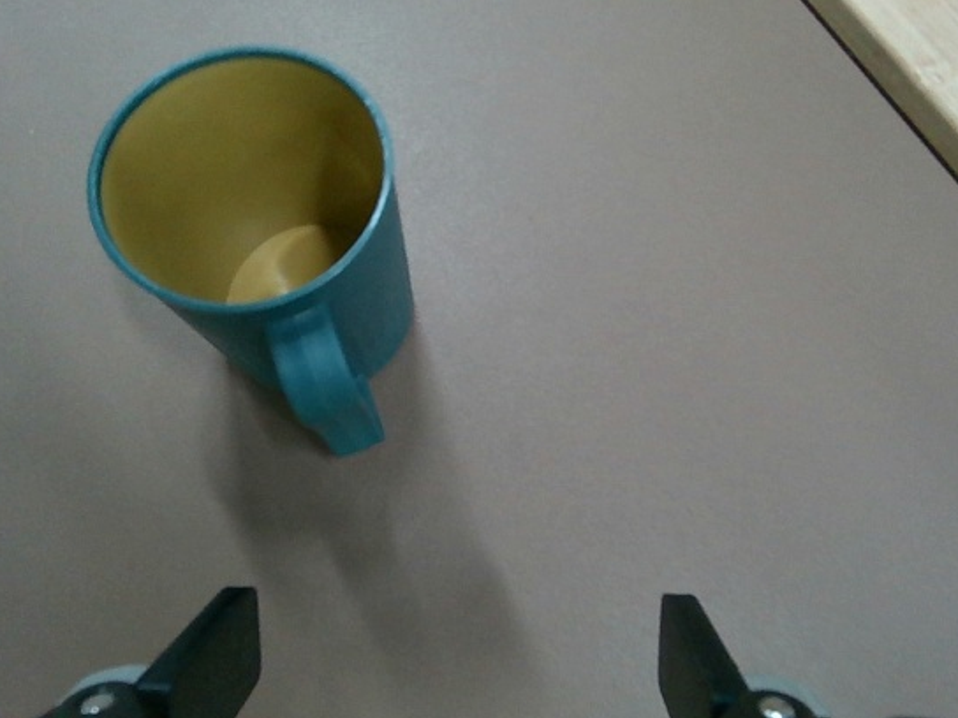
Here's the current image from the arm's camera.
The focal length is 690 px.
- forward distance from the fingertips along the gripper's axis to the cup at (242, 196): 9.2 cm
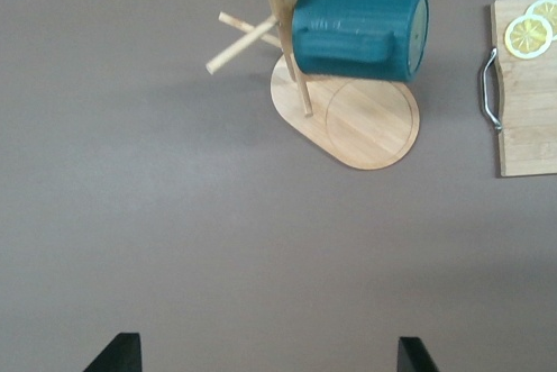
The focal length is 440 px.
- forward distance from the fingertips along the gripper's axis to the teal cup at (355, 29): 18.9 cm
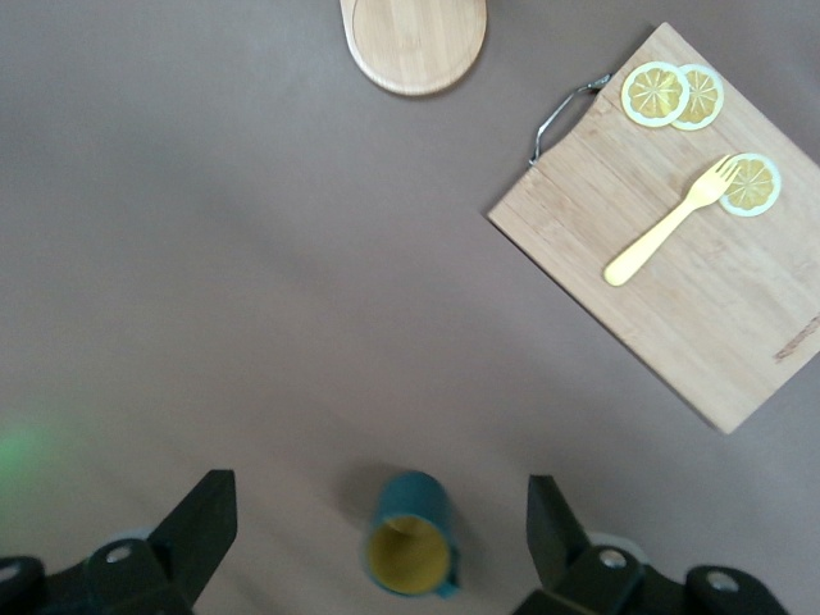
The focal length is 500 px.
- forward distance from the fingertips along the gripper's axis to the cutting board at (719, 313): 32.4 cm
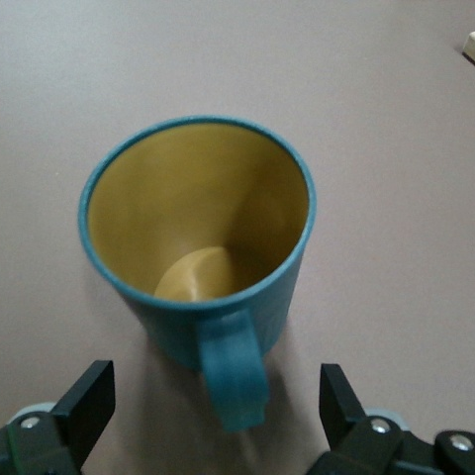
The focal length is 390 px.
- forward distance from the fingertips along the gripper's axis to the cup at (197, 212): 4.1 cm
